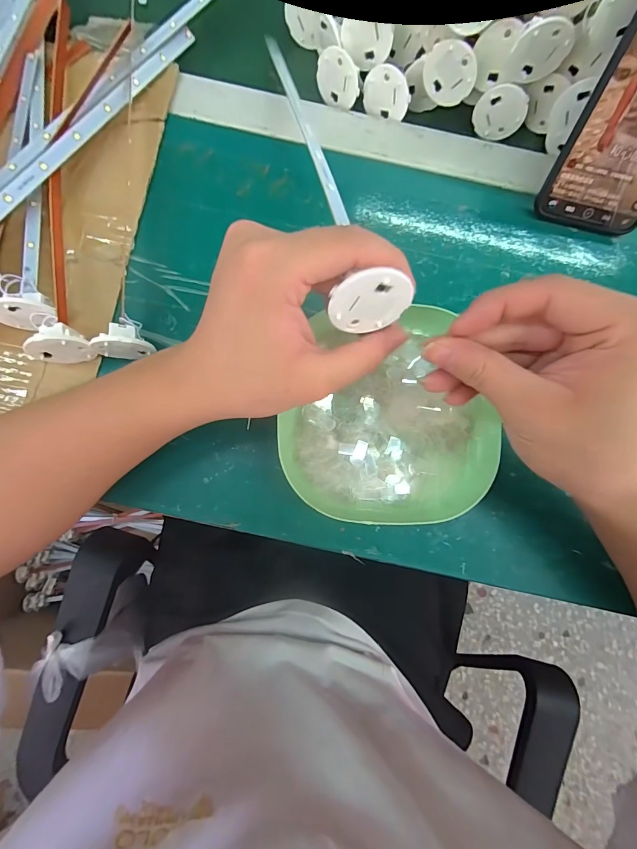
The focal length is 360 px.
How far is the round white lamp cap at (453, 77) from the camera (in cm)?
26.9
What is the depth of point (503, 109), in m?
0.282
